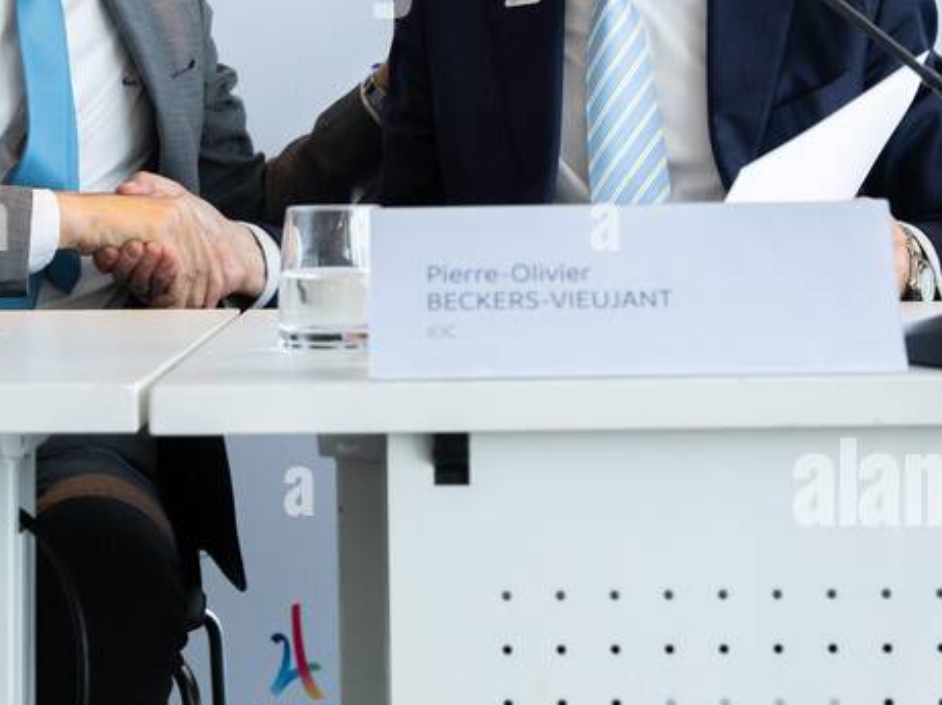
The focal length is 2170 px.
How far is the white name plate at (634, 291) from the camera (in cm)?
130.3
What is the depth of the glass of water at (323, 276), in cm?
152.9
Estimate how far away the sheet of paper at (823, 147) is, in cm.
147.1
